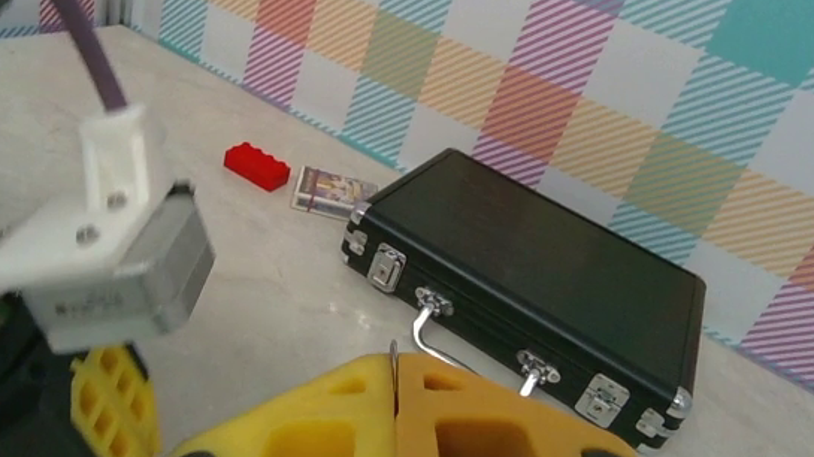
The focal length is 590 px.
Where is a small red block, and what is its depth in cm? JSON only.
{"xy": [245, 159], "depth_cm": 61.3}
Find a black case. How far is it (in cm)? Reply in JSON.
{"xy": [544, 285], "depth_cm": 48.2}
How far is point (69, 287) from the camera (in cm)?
15.5
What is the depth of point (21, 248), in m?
0.162
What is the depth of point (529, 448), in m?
0.065
